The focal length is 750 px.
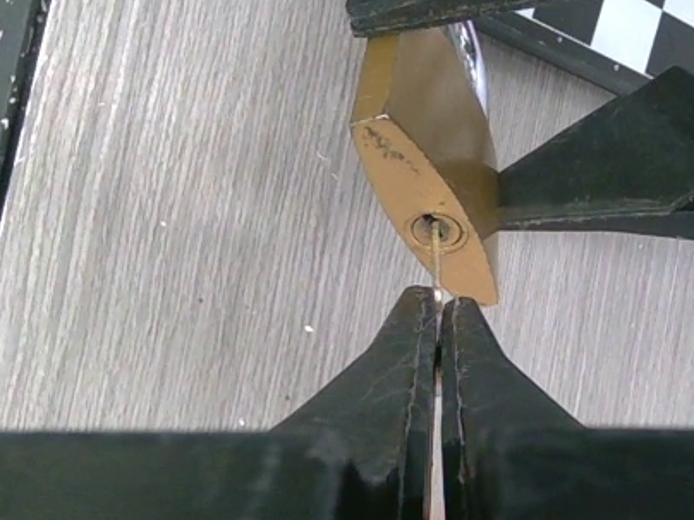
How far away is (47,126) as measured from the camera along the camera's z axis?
305mm

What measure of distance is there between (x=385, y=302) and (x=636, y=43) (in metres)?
0.182

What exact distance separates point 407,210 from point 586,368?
10.28 inches

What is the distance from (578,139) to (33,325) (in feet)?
0.729

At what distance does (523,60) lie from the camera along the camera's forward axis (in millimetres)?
360

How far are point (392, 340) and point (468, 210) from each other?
0.063 metres

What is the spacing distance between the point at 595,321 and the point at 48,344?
0.858 ft

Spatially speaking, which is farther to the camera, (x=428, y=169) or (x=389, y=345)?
(x=428, y=169)

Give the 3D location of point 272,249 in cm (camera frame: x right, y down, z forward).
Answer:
(-3.1, -0.5, 33.5)

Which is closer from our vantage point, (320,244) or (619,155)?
(619,155)

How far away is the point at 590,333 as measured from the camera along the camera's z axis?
0.389 meters

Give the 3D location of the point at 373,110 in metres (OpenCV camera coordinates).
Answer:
(0.006, -0.030, 0.151)

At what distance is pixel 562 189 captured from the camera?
0.658 ft

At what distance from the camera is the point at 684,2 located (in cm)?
36.2

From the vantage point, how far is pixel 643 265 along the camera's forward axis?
39.5 centimetres

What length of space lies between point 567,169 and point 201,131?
172mm

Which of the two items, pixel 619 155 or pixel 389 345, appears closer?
pixel 389 345

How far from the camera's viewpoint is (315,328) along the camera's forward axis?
345 millimetres

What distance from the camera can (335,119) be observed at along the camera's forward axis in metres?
0.337

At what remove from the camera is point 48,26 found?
30.1 cm

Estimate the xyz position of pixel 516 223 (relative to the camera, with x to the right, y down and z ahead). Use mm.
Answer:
(48, -10, 205)

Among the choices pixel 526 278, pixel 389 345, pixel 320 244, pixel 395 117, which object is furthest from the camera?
pixel 526 278

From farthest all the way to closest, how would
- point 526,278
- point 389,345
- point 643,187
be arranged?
point 526,278 → point 643,187 → point 389,345
